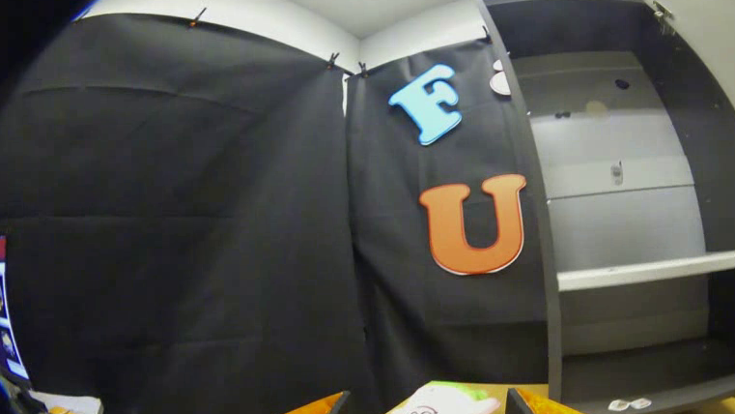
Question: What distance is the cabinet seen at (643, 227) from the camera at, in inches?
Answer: 16 inches.

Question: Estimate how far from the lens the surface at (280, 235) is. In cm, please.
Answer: 84 centimetres.

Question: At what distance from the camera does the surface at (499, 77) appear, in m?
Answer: 0.86 metres.

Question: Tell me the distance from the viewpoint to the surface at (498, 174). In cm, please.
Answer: 77 centimetres.

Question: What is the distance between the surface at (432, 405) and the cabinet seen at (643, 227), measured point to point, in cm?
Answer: 54 centimetres.

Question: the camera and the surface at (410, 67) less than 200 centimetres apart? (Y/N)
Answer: Y.

